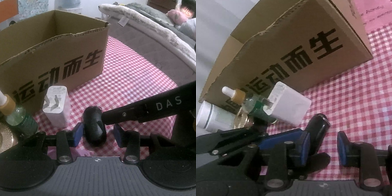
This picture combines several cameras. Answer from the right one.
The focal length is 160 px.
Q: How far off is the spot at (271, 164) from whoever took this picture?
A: 7.4cm
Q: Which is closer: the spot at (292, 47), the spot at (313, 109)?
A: the spot at (292, 47)
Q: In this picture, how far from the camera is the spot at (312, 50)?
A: 16.7cm
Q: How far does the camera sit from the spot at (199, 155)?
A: 15.1cm
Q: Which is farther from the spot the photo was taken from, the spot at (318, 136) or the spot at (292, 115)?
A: the spot at (292, 115)
